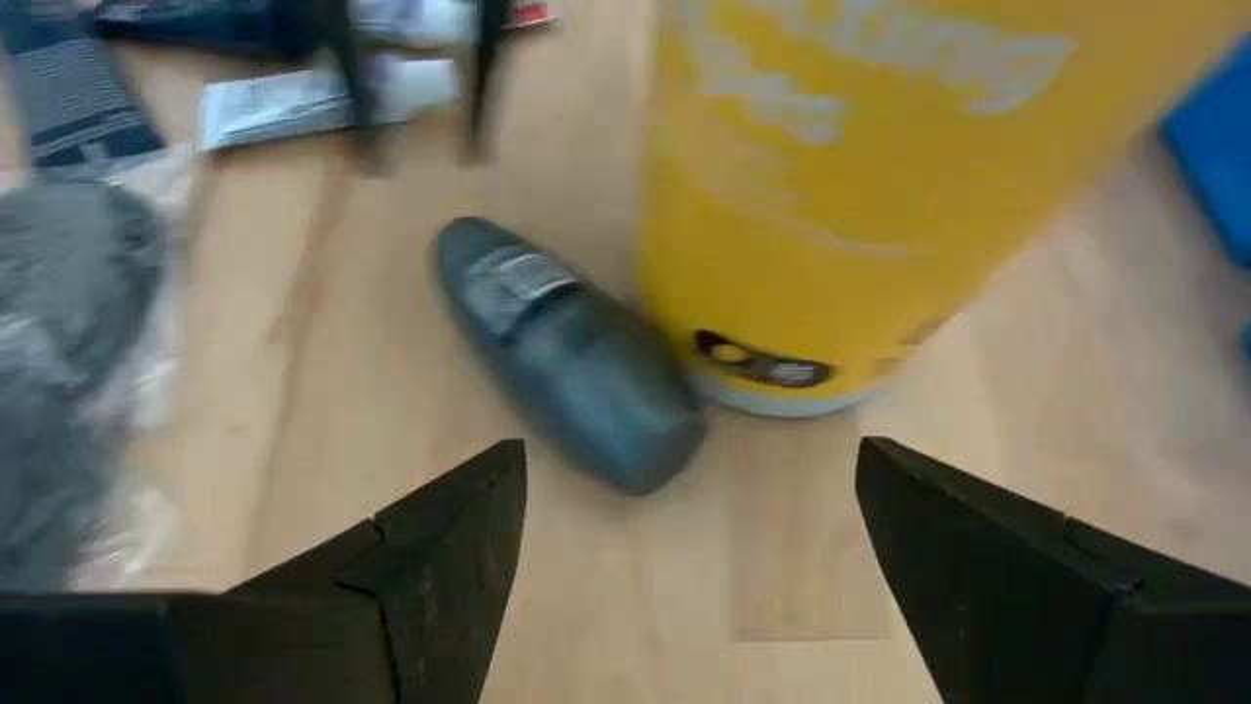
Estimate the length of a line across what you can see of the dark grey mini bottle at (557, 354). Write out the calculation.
Physical size ≈ 4.3 cm
Opposite edges: (514, 406), (607, 295)
Apparent size = √((607 − 514)² + (406 − 295)²) = 145 px
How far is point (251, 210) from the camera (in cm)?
23.7
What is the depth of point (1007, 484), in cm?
20.5
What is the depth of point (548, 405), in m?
0.171
